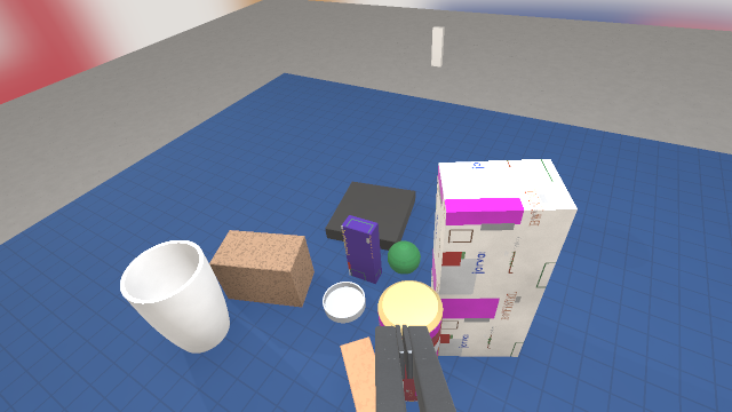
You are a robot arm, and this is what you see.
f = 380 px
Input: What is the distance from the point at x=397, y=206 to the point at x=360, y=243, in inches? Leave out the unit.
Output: 5
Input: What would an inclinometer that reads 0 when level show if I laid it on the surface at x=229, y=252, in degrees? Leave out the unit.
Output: 0
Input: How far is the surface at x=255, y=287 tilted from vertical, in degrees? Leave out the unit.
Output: 0
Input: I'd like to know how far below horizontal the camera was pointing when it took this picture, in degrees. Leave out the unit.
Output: 42
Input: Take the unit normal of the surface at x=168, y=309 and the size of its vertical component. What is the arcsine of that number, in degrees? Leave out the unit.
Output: 1
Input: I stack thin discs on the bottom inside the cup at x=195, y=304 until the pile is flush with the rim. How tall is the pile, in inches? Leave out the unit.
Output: 4
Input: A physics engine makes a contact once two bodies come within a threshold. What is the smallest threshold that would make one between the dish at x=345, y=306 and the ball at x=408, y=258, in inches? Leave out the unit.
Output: 2
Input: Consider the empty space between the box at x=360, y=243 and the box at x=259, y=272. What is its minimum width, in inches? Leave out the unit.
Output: 2
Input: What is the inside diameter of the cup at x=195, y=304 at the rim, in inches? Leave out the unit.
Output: 3
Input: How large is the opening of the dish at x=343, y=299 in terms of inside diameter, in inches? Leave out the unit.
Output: 2
